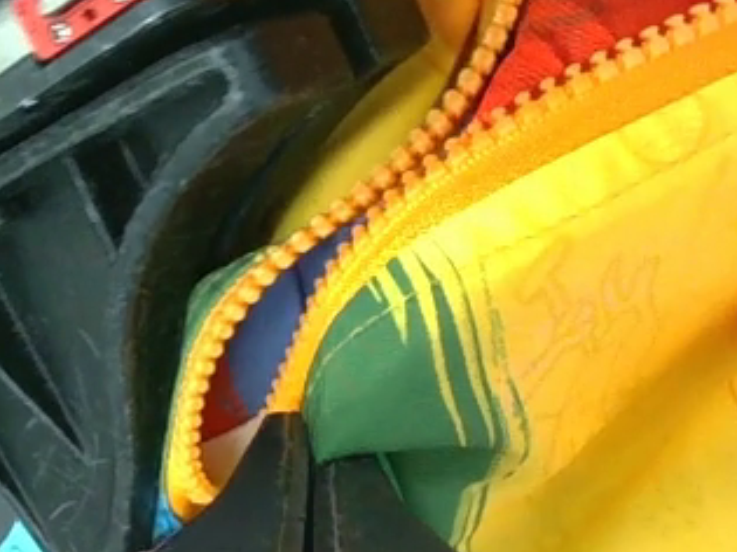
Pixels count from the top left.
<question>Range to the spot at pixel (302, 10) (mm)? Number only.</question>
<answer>129</answer>
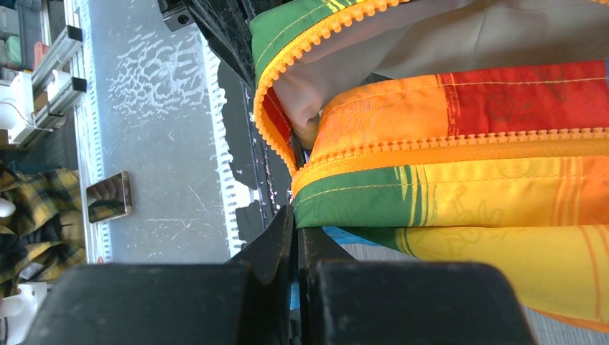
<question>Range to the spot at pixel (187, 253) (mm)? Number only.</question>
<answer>451</answer>
